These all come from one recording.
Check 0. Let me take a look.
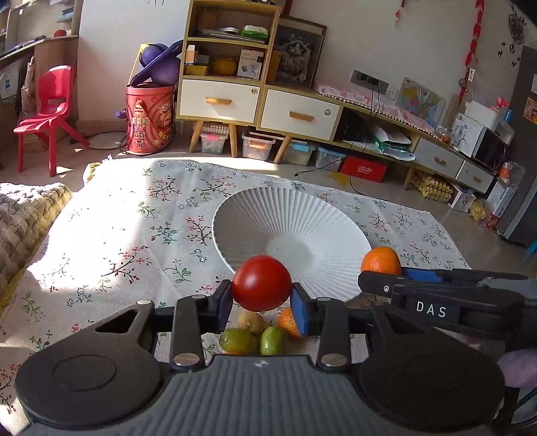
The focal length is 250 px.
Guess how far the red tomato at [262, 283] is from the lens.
13.6 centimeters

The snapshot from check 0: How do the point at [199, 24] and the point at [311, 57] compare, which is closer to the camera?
The point at [199, 24]

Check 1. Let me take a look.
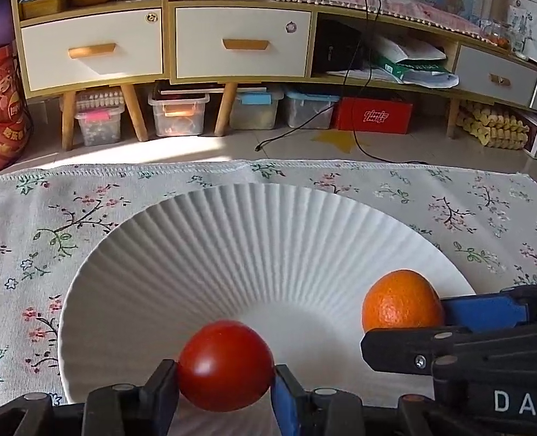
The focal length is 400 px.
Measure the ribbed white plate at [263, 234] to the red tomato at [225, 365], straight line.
12.2 centimeters

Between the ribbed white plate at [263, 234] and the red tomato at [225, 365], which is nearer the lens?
The red tomato

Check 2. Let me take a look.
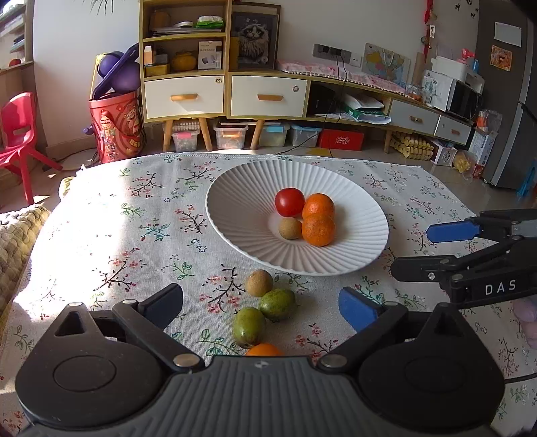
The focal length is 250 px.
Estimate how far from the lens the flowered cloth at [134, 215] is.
29.3 centimeters

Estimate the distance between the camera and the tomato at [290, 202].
29.6 centimeters

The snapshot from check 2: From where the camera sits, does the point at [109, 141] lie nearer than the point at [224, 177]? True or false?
False

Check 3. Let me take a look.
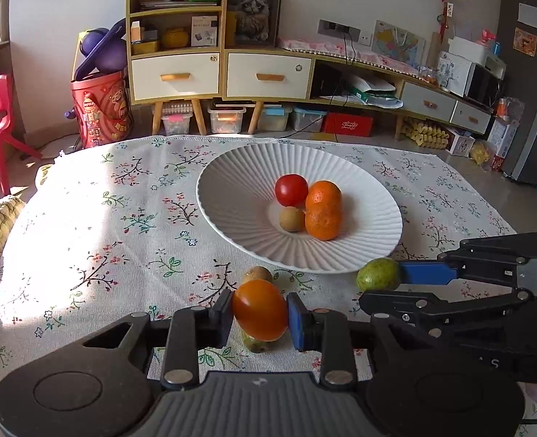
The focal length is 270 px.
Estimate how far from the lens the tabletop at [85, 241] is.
23.2 centimeters

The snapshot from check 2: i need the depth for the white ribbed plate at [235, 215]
27.3 centimeters

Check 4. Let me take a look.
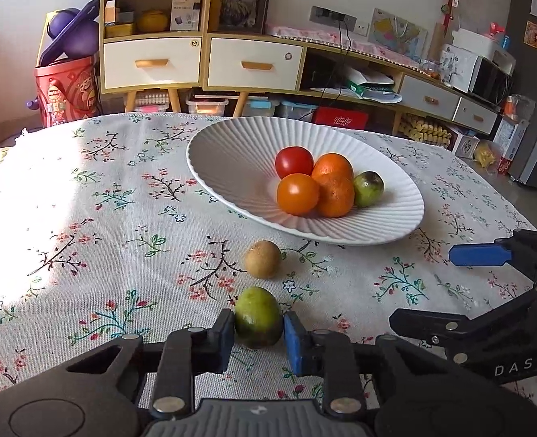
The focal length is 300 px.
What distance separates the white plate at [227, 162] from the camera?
26.0 centimeters

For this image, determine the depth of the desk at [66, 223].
20.2 centimeters

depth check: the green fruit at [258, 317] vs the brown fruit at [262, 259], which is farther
The brown fruit

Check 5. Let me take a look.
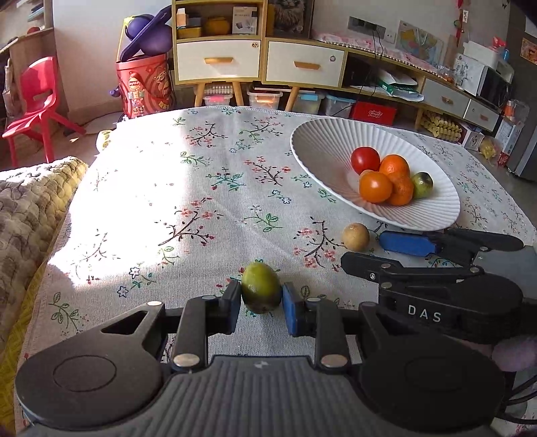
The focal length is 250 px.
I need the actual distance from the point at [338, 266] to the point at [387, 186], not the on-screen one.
9.5 centimeters

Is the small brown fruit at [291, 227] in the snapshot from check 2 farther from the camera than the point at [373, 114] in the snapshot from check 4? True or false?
False

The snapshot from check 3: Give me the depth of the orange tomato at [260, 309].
13.3 centimeters

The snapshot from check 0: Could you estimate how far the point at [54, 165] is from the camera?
87.1 centimeters

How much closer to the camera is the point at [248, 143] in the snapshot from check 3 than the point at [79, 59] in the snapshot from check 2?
43.0 centimeters

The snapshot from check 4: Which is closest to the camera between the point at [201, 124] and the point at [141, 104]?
The point at [201, 124]

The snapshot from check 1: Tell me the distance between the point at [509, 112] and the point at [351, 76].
82.7 centimeters

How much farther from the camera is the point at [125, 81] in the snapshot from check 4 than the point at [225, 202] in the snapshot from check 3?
68.2 centimeters

